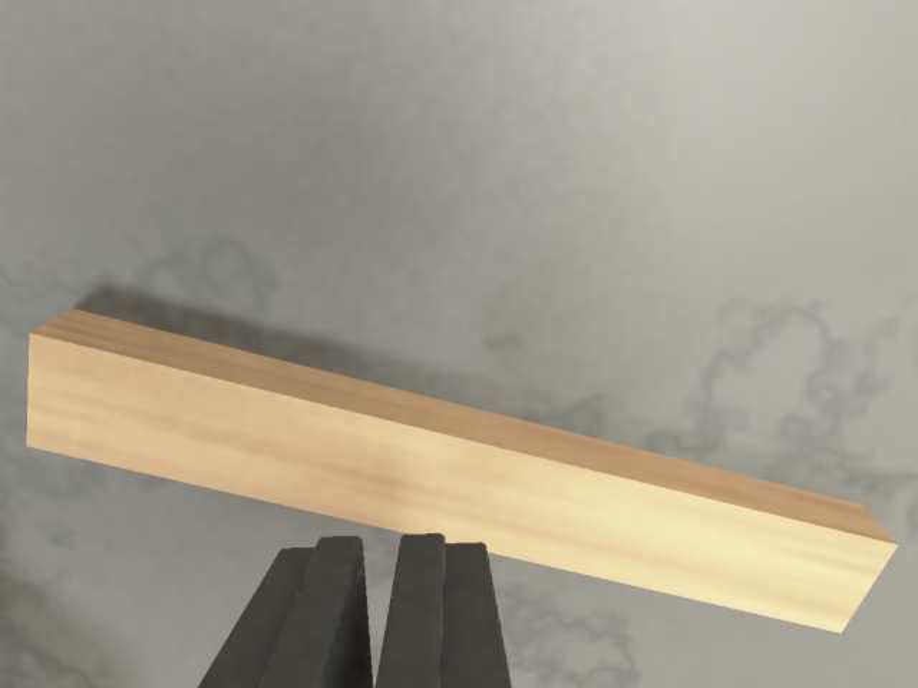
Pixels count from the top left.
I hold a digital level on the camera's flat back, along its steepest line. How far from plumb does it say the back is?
68°

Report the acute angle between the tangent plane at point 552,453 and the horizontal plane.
89°

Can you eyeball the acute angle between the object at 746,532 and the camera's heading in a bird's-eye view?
77°

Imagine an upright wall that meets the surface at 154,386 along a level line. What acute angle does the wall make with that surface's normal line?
0°

